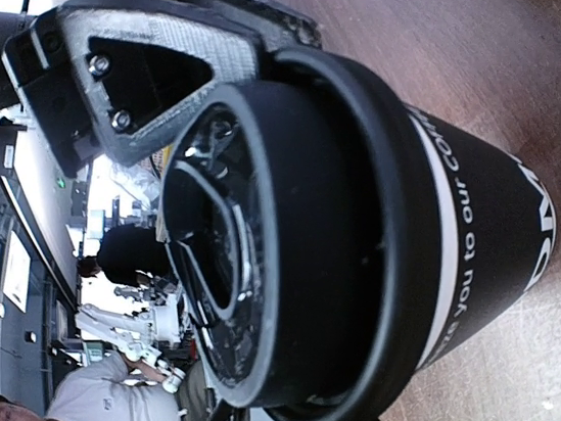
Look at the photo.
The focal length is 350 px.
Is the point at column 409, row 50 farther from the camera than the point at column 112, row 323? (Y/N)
N
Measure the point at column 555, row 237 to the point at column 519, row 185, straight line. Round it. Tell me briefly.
Just about 4 cm.
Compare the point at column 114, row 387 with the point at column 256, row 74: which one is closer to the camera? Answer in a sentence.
It looks like the point at column 256, row 74 is nearer.
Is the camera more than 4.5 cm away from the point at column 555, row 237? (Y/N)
Y
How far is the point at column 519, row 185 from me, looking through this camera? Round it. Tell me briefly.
8 cm.
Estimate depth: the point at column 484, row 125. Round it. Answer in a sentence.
It's roughly 14 cm from the lens.
